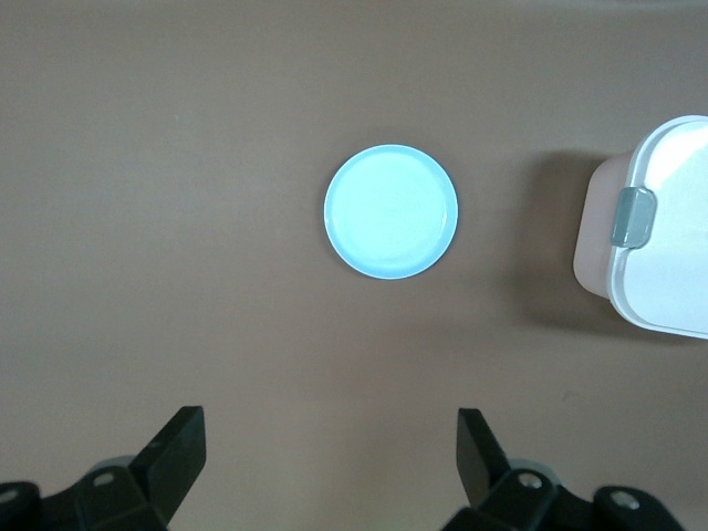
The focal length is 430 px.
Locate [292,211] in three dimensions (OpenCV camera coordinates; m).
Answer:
(-0.093, -0.083, 0.614)

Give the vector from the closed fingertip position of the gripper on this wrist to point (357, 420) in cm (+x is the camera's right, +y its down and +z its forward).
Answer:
(1.1, 16.7, 48.6)

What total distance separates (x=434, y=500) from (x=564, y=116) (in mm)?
606

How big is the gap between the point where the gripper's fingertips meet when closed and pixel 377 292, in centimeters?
46.6

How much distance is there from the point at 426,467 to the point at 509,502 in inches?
24.49

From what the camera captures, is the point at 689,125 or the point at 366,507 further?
the point at 366,507

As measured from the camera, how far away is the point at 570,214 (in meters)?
0.62

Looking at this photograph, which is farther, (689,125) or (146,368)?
(146,368)

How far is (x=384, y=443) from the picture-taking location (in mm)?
654

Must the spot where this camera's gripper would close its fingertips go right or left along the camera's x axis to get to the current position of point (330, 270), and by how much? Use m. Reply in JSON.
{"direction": "left", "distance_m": 0.029}

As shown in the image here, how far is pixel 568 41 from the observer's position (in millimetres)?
590

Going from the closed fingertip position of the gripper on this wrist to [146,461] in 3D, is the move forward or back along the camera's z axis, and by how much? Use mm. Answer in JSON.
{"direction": "back", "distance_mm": 49}

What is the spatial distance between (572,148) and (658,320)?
0.27 m

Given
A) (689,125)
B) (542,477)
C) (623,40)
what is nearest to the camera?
(542,477)

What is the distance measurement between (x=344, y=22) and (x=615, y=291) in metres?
0.49

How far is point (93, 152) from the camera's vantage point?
0.60m

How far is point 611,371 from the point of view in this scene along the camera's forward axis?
0.65 metres

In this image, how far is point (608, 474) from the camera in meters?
0.67

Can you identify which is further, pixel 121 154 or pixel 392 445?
pixel 392 445

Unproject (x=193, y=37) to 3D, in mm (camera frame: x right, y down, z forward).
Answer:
(-226, -321, 585)

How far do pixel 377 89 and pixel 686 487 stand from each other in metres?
0.77

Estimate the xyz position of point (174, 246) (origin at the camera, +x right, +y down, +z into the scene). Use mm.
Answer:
(-265, -35, 617)

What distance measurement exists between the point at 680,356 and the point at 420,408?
1.320 ft

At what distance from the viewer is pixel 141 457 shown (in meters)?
0.12

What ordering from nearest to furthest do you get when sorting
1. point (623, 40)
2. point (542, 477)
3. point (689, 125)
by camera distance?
point (542, 477)
point (689, 125)
point (623, 40)

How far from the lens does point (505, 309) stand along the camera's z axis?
2.077 feet

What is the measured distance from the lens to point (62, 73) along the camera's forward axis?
58.8 cm
